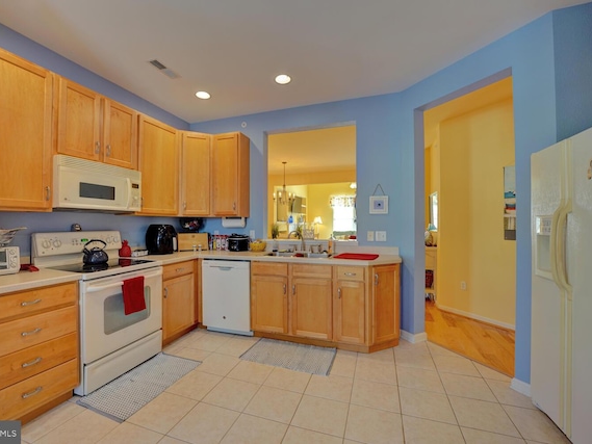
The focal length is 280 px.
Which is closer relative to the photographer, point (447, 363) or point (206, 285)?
point (447, 363)

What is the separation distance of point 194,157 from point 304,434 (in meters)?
2.99

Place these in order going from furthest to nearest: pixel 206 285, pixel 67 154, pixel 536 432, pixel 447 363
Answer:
pixel 206 285 > pixel 447 363 > pixel 67 154 > pixel 536 432

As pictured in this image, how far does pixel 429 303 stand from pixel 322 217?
5610 mm

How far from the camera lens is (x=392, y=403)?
1960 millimetres

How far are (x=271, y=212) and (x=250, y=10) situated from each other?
6.14m

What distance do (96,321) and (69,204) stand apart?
913 millimetres

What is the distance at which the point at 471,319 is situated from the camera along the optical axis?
12.2 ft

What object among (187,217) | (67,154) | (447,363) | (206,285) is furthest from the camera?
(187,217)

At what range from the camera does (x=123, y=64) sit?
2.48m

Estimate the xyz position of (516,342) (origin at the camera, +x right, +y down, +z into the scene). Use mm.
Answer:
(1638, 900, 2190)

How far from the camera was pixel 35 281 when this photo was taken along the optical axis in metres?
1.63

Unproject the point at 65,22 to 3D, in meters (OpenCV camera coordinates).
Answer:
(-1.66, -1.43, 1.93)

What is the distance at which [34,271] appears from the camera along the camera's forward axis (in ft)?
6.25

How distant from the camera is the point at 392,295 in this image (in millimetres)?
2818

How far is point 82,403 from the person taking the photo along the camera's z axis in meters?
1.83

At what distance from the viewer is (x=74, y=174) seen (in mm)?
2110

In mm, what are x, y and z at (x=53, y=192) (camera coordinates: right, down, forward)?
(-1809, -218, 2000)

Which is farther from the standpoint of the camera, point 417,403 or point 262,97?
point 262,97

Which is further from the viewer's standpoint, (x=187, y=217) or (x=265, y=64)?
(x=187, y=217)

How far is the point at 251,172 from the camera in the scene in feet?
12.0

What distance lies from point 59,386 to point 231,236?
2.12 m

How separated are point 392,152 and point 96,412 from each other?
3394mm
